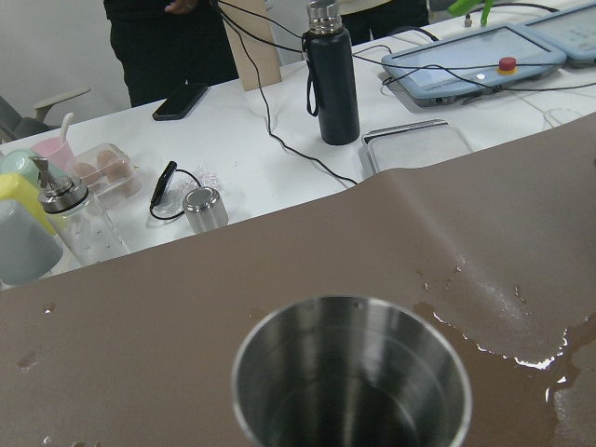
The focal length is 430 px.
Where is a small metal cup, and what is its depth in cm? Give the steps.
Location: (203, 207)
Opposite edges: (186, 216), (221, 202)
Size in the image = sqrt((221 - 186)**2 + (216 - 202)**2) = 38 px
True size ~ 5.3 cm
Distance = focal length * true size / size in the image = 430 * 5.3 / 38 = 60.0 cm
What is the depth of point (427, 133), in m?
0.682
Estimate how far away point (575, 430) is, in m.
0.273
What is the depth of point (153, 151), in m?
0.869
